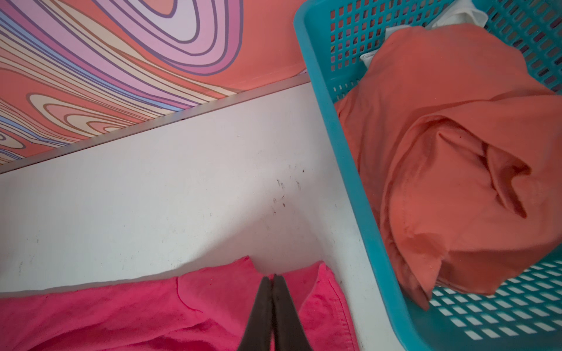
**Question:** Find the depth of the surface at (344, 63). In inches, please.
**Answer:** 11.7

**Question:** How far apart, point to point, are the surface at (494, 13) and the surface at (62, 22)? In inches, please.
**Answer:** 21.2

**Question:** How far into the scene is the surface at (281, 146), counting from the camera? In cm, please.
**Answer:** 31.0

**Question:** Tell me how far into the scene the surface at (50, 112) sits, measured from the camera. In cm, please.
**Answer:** 37.1

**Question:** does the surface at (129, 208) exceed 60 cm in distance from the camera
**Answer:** no

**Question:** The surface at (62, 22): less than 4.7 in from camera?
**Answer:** no

